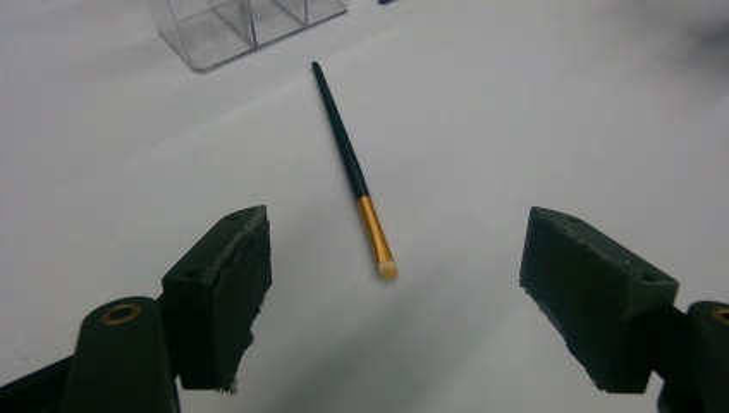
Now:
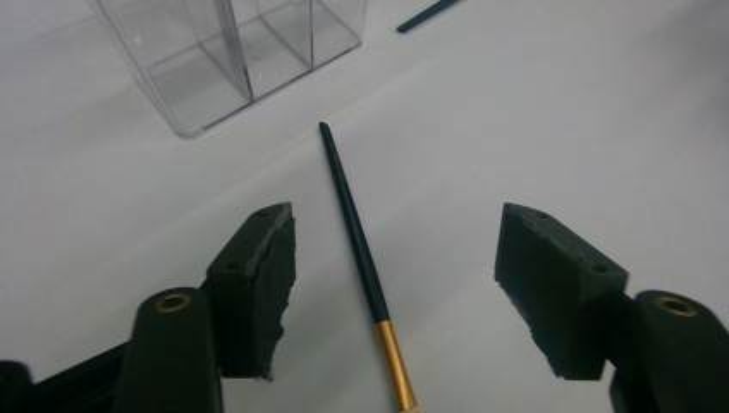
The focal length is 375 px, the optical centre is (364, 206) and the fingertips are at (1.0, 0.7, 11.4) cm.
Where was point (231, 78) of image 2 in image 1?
[239, 31]
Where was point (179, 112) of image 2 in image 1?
[195, 54]
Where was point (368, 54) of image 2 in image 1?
[354, 18]
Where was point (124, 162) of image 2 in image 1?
[146, 90]
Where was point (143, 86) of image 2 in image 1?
[166, 36]
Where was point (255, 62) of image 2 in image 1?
[259, 22]
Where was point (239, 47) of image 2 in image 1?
[249, 9]
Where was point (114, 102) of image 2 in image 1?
[140, 48]
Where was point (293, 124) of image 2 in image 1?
[288, 66]
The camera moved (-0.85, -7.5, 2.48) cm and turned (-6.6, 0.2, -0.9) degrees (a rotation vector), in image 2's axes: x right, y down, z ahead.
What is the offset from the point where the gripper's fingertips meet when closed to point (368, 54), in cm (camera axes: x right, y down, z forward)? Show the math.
In image 1: (354, 18)
Lens distortion: small
With the camera's turn undone = (354, 18) rotated by (6.6, -0.2, 0.9) degrees = (355, -40)
Parallax in y = -40 − 54 = -94 px
Pixels from centre = -40 − 206 = -246 px
Depth = (focal length × move down − pixels from centre × move ahead) / parallax = (375 × (-7.5) − (-246) × 2.48) / (-94) = (-2812.5 − (-610.08)) / (-94) = -2202.42 / (-94) = 23.4 cm
Right of the camera = (x − centre x) × depth / focal length = (368 − 364) × 23.4 / 375 = 0.2 cm
Down from the camera = (y − centre y) × depth / focal length = (54 − 206) × 23.4 / 375 = -9.5 cm
Offset = (right, down, depth) − fingertips = (0.2, -9.5, 23.4) − (1.0, 0.7, 11.4) = (-0.8, -10.2, 12.0) cm
Is that point where the fingertips would close? no
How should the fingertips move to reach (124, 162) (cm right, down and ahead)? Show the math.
In image 1: (146, 90)
Lens distortion: small
With the camera's turn undone = (146, 90) rotated by (6.6, -0.2, 0.9) degrees = (137, 37)
Parallax in y = 37 − 162 = -125 px
Pixels from centre = 37 − 206 = -169 px
Depth = (focal length × move down − pixels from centre × move ahead) / parallax = (375 × (-7.5) − (-169) × 2.48) / (-125) = (-2812.5 − (-419.12)) / (-125) = -2393.38 / (-125) = 19.1 cm
Right of the camera ≈ -12.4 cm
Down from the camera ≈ -2.3 cm
Offset = (right, down, depth) − fingertips = (-12.4, -2.3, 19.1) − (1.0, 0.7, 11.4) = (-13.4, -3.0, 7.7) cm
Is that point where the fingertips would close? no
